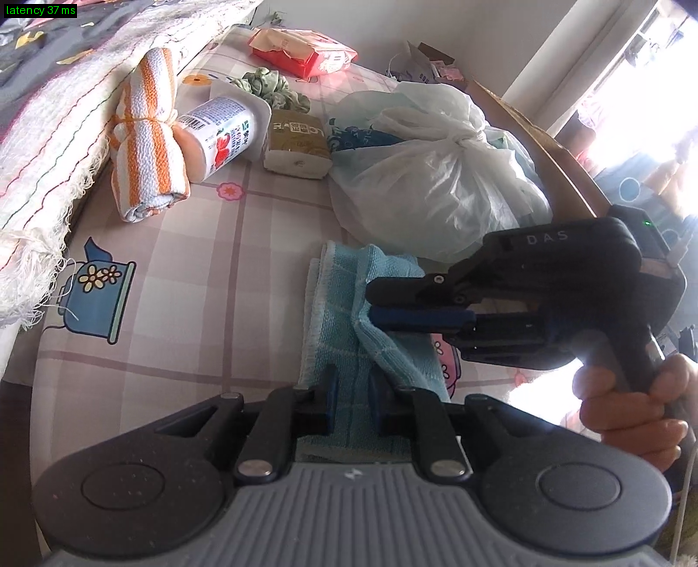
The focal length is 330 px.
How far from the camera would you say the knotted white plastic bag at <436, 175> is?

9.0 inches.

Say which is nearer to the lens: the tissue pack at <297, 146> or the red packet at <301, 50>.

The tissue pack is nearer the lens.

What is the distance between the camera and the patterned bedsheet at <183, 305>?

I'd estimate 6.5 inches.

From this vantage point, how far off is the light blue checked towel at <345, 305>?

It's roughly 7.0 inches from the lens.

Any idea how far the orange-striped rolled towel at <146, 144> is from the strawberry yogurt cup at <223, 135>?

2.5 inches

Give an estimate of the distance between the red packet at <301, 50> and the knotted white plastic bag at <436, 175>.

That's roughly 13.2 inches.

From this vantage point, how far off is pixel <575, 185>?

Its depth is about 19.7 inches.

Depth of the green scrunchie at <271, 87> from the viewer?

I'd say 11.6 inches.

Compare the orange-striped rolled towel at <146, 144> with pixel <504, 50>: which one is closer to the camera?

The orange-striped rolled towel at <146, 144> sits closer.

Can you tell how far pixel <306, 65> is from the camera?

15.1 inches from the camera.

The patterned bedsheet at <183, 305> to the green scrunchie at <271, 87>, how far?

The distance is about 10.6 inches.

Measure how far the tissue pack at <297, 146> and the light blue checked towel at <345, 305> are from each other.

Around 5.9 inches.

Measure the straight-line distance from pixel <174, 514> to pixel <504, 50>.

Around 84.4 inches, point to point.

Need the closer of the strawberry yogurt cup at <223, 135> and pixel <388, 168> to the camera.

The strawberry yogurt cup at <223, 135> is nearer.

